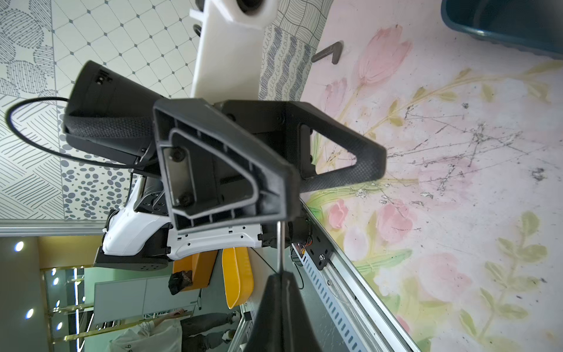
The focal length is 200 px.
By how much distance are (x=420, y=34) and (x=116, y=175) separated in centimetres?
80.1

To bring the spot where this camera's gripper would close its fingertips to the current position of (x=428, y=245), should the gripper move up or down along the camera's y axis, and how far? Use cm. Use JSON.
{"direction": "down", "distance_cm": 5.3}

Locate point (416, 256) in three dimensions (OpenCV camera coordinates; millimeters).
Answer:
(218, 125, 312)

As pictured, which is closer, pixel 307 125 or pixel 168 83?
pixel 307 125

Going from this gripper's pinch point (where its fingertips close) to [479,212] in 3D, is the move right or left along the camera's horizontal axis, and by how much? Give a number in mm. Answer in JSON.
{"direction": "right", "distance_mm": 260}

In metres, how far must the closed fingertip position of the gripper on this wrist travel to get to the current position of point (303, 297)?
0.506

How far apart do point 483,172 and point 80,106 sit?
1.397 ft

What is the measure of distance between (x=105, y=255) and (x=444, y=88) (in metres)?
0.611

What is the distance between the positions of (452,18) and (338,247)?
40.4 centimetres

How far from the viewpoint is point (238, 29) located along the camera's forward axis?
0.390 ft

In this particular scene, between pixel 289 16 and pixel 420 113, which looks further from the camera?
pixel 289 16

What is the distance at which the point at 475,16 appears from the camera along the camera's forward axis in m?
0.271

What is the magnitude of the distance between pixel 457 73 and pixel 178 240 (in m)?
0.554

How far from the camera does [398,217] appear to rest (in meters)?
0.341

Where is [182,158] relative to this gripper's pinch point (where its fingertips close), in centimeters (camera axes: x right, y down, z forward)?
(-5.1, -5.7, 0.8)

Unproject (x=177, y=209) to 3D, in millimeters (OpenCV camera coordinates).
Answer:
(-53, 18, 103)

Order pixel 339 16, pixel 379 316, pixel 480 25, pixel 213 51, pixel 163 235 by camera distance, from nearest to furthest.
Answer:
pixel 213 51 → pixel 480 25 → pixel 379 316 → pixel 163 235 → pixel 339 16

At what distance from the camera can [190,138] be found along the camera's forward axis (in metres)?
0.089

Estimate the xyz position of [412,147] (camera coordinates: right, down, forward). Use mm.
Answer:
(227, -38, 334)

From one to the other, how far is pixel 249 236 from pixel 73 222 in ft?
1.889

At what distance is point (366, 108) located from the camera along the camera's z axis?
1.385 feet

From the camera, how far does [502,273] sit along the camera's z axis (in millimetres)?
233

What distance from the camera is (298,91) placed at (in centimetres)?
68.7

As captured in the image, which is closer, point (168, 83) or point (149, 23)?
point (149, 23)

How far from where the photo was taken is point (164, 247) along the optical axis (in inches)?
15.50

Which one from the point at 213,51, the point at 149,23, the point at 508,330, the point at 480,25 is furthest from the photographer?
the point at 149,23

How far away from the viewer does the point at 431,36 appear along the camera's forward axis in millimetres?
326
